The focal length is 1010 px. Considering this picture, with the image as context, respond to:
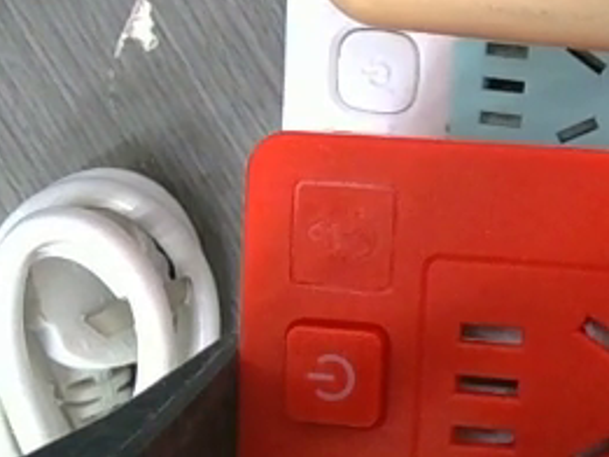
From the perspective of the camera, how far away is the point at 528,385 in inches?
4.52

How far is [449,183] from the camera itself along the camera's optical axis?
11.7cm

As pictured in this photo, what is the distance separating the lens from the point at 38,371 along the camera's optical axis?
0.223 meters

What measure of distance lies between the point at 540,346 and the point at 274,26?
12.7 centimetres

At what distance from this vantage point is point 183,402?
117 mm

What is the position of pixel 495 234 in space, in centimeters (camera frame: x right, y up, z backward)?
(2.2, -0.1, -11.6)

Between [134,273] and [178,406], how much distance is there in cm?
9.3

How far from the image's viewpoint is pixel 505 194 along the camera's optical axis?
0.116 metres

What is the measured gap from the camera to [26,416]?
0.731ft

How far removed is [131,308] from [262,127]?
0.158 feet

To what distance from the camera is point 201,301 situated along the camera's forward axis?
0.748ft

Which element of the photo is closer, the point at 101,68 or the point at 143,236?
the point at 143,236

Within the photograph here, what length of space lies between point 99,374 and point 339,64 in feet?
0.295

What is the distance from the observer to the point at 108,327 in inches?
8.83

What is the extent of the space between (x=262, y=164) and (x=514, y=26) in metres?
0.035

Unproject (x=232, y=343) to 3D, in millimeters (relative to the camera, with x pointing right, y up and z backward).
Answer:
(-9, -16, -139)

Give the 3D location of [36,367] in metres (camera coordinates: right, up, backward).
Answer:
(-0.054, -0.029, -0.222)

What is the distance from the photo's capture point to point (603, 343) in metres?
0.113

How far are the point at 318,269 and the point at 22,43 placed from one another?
14.6cm
